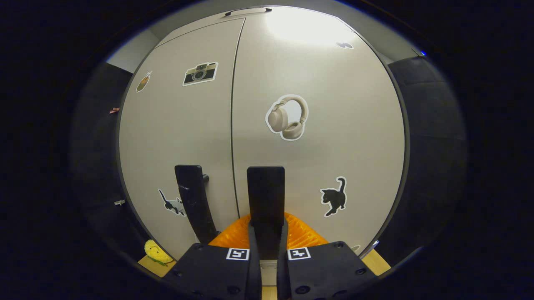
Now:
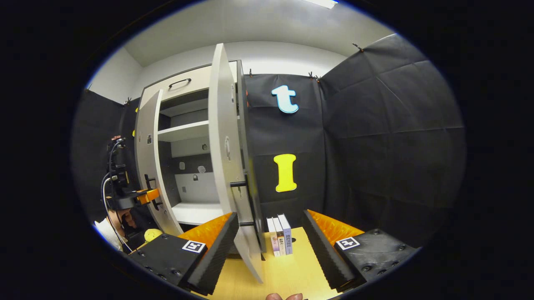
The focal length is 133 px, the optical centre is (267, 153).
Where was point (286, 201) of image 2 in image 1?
hidden
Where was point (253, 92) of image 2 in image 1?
hidden
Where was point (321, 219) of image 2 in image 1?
on the gripper
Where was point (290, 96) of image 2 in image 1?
hidden
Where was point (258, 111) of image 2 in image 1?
hidden
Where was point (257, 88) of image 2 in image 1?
hidden
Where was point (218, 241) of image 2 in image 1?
on the gripper
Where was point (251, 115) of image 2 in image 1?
hidden
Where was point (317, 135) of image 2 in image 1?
hidden
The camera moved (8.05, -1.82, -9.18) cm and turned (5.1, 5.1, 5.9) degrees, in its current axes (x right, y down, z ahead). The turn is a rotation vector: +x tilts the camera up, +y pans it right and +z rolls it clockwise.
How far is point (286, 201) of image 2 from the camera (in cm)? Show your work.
Same point in image 1: hidden, so can't triangulate
Depth ≈ 80.2 cm
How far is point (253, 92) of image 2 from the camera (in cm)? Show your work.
Same point in image 1: hidden, so can't triangulate
Depth ≈ 76.1 cm
